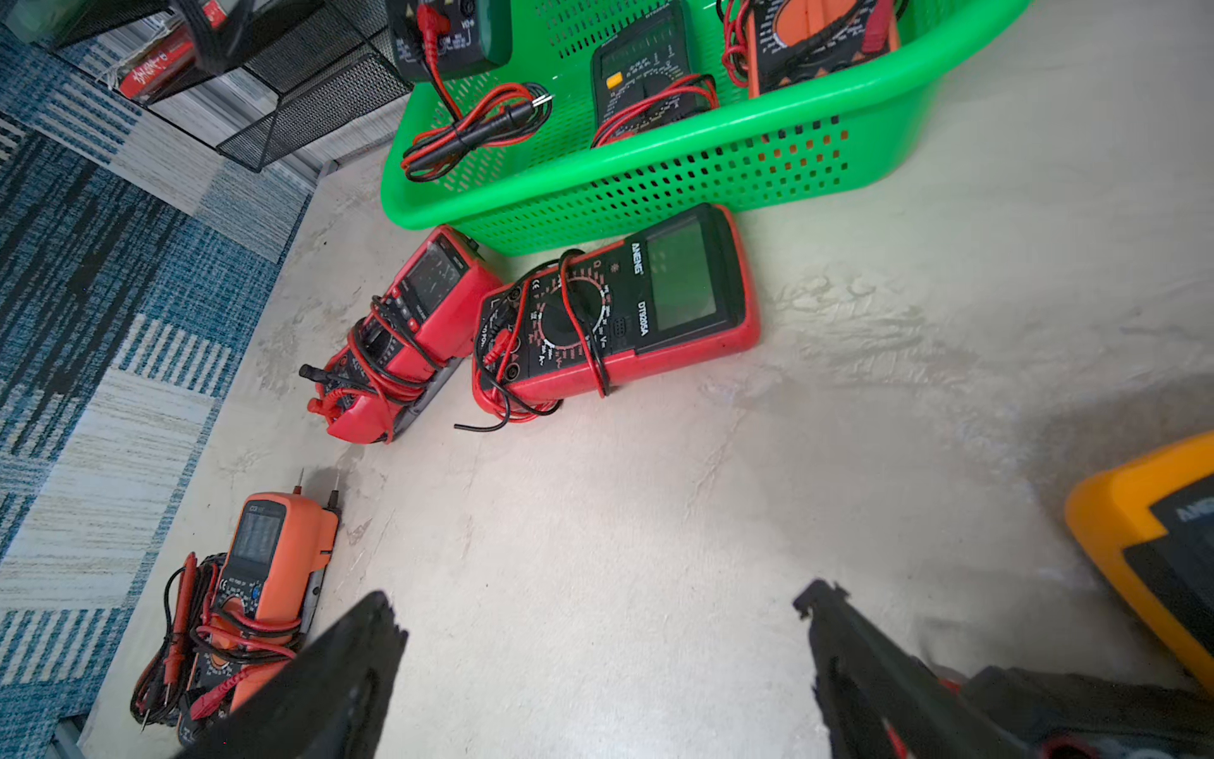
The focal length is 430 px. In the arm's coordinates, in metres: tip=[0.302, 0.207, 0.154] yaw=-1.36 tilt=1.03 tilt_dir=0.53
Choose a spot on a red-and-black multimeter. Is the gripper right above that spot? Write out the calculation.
Red-and-black multimeter: at (664, 304)
Going straight down, the gripper lands at: (736, 620)
Gap right in the picture: about -0.011 m
Gap up in the picture: about 0.149 m
Picture right, in the arm's axes = (cos(yaw), sin(yaw)) = (cos(-1.36), sin(-1.36)) = (0.209, -0.978)
Picture up, in the arm's axes = (-sin(yaw), cos(yaw)) = (0.978, 0.209)
Move = gap right * picture right + gap up * picture up = -0.011 * (0.209, -0.978) + 0.149 * (0.978, 0.209) = (0.143, 0.042) m
New position = tip + move = (0.302, 0.207) + (0.143, 0.042) = (0.445, 0.249) m
Distance to move = sqrt(0.143^2 + 0.042^2) = 0.149 m
Lined up (within 0.02 m)? 0.149 >= 0.02, so no
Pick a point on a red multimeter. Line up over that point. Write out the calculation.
Red multimeter: at (377, 383)
Going straight down, the gripper lands at: (736, 620)
Gap right in the picture: about -0.235 m
Gap up in the picture: about 0.145 m
Picture right, in the arm's axes = (cos(yaw), sin(yaw)) = (cos(-1.36), sin(-1.36)) = (0.209, -0.978)
Picture up, in the arm's axes = (-sin(yaw), cos(yaw)) = (0.978, 0.209)
Move = gap right * picture right + gap up * picture up = -0.235 * (0.209, -0.978) + 0.145 * (0.978, 0.209) = (0.093, 0.260) m
New position = tip + move = (0.302, 0.207) + (0.093, 0.260) = (0.395, 0.467) m
Distance to move = sqrt(0.093^2 + 0.260^2) = 0.276 m
Lined up to begin with (within 0.02 m)? 0.276 >= 0.02, so no
